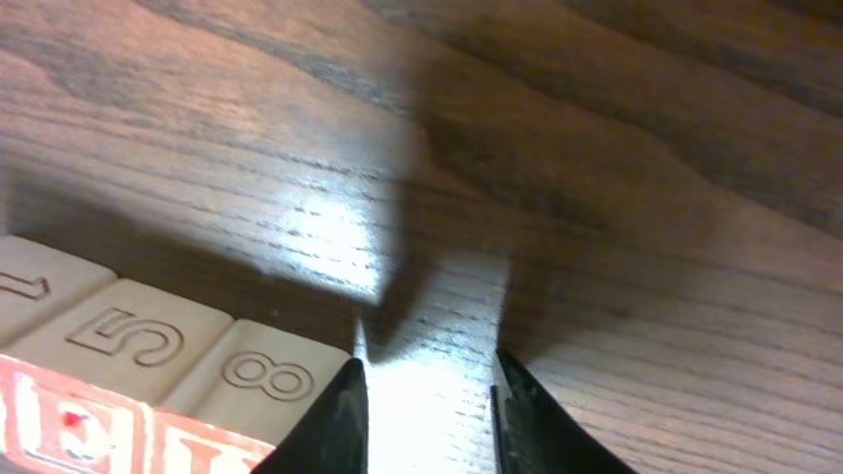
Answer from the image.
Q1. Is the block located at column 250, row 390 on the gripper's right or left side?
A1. left

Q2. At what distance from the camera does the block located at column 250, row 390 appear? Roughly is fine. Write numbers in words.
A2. nine centimetres

